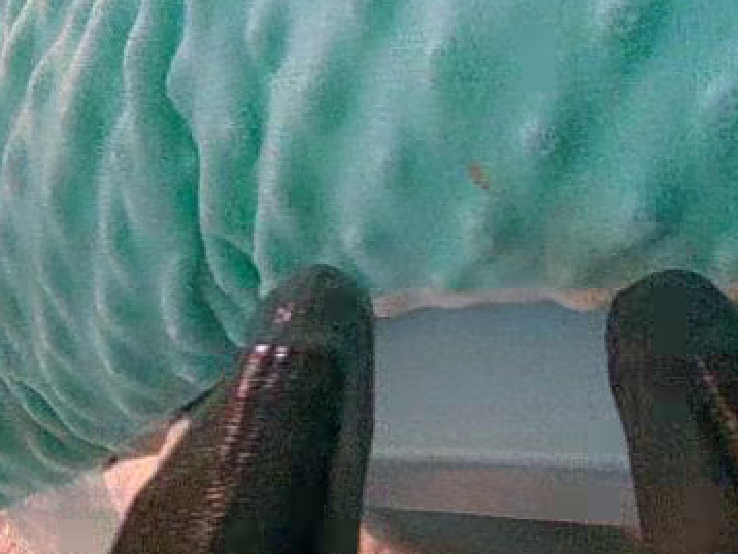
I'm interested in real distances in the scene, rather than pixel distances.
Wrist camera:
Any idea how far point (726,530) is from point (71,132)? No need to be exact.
143 mm.
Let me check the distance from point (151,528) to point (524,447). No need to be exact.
100 mm.
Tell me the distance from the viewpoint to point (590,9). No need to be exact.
100 mm.
